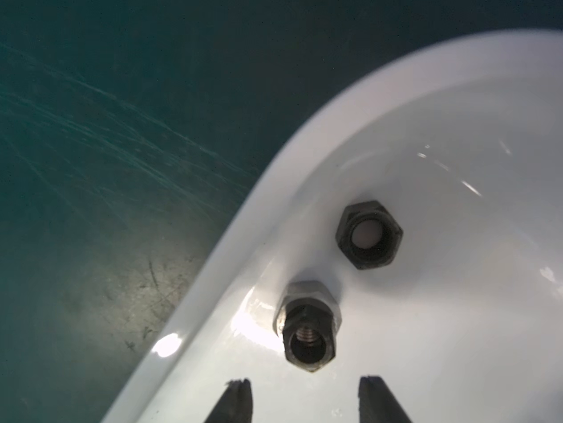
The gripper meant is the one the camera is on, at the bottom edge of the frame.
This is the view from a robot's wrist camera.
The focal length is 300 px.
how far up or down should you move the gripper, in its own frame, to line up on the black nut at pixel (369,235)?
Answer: Up: 3.9 cm.
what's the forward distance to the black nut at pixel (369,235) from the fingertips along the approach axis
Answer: About 3.9 cm.
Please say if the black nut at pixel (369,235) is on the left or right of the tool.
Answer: Right.
